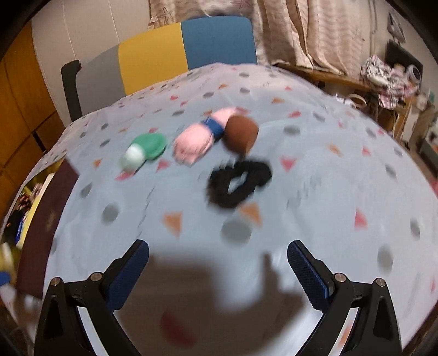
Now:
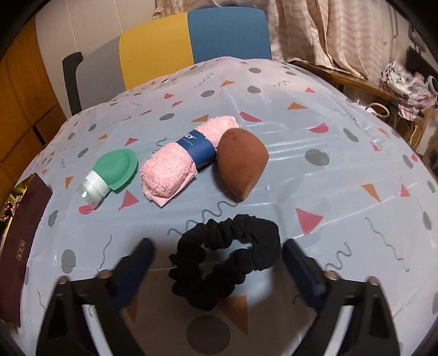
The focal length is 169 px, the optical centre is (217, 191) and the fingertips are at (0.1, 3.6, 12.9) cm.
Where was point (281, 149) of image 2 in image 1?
[267, 126]
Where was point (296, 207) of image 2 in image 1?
[280, 157]
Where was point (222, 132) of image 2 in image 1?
[227, 118]
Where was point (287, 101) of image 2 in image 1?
[270, 97]
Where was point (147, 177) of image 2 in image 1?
[182, 144]
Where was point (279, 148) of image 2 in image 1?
[265, 126]
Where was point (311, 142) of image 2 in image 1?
[288, 122]
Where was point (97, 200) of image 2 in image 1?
[135, 168]
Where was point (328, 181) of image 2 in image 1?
[301, 143]
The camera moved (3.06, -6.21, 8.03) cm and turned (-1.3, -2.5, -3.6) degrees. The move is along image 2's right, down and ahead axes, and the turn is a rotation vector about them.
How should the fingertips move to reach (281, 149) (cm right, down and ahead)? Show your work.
Match in image 1: (267, 126)
Lens distortion: too large to triangulate
Depth ≈ 18.8 cm
Right of the camera ≈ 7.7 cm
Down from the camera ≈ -5.1 cm
Offset = (right, down, depth) - fingertips = (7.7, -5.1, 18.8) - (0.1, 3.6, 12.9) = (7.6, -8.7, 5.9) cm
If I closed now, would that point be between the fingertips? no
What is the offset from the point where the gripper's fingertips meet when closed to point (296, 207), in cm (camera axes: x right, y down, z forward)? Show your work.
Match in image 1: (280, 157)
Lens distortion: too large to triangulate
Depth ≈ 13.9 cm
Right of the camera ≈ 7.1 cm
Down from the camera ≈ 1.5 cm
Offset = (right, down, depth) - fingertips = (7.1, 1.5, 13.9) - (0.1, 3.6, 12.9) = (7.0, -2.1, 1.0) cm
If I closed now, would that point be between the fingertips? no
